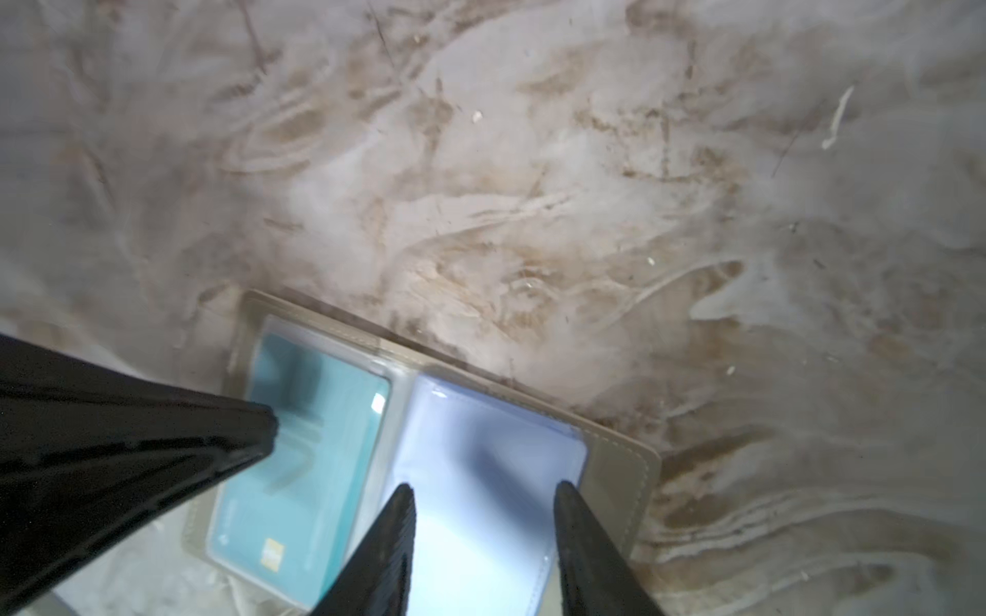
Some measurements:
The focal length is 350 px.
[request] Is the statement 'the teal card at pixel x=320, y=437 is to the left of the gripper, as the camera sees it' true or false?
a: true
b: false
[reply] a
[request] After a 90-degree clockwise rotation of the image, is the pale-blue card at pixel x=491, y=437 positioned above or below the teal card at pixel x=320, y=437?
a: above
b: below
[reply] b
